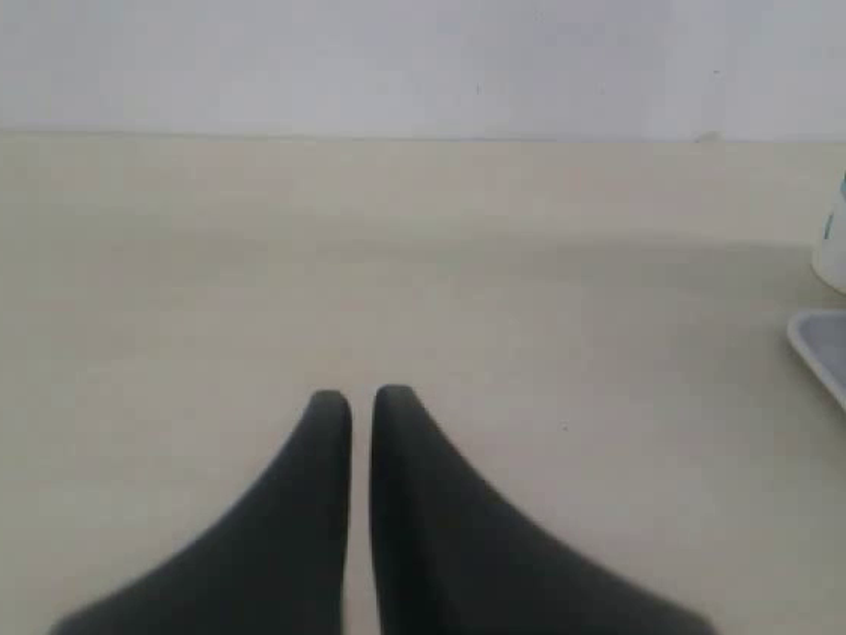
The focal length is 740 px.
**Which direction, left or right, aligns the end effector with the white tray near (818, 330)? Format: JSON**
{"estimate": "right"}

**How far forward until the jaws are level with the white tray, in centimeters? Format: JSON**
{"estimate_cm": 29.0}

